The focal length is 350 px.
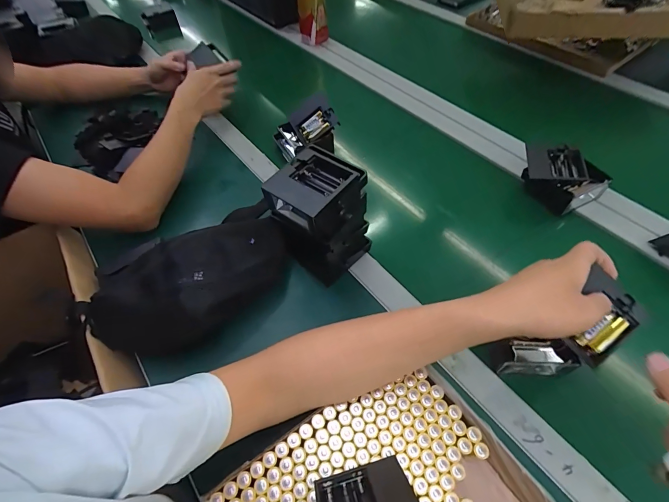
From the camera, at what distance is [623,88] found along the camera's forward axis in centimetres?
78.8

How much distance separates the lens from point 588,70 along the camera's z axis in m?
0.766

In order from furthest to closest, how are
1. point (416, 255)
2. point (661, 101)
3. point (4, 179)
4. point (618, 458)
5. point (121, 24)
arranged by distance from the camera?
point (416, 255)
point (121, 24)
point (661, 101)
point (4, 179)
point (618, 458)

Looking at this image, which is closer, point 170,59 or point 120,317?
point 120,317

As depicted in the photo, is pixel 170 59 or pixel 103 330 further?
pixel 170 59

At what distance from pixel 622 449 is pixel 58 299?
728 mm

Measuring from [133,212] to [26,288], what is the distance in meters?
0.352

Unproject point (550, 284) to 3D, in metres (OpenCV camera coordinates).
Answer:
(0.201, 0.031, 0.324)

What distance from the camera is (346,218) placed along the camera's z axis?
0.408 m

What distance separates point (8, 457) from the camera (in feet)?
0.675

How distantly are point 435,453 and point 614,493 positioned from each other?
0.188 meters

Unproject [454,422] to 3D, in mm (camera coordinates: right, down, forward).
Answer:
(119, 170, 346)

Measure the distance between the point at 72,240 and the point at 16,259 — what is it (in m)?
0.213

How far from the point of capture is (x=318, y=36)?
993 millimetres

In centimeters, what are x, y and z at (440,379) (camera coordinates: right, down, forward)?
(11.3, 13.8, 37.3)

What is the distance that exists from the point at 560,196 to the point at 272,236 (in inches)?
17.56

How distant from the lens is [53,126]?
0.896 m

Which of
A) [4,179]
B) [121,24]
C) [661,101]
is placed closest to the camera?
[4,179]

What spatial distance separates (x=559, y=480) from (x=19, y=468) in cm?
44.9

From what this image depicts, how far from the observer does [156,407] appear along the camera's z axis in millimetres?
277

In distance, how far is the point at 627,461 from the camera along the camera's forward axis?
0.387 m

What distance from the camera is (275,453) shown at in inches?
13.51
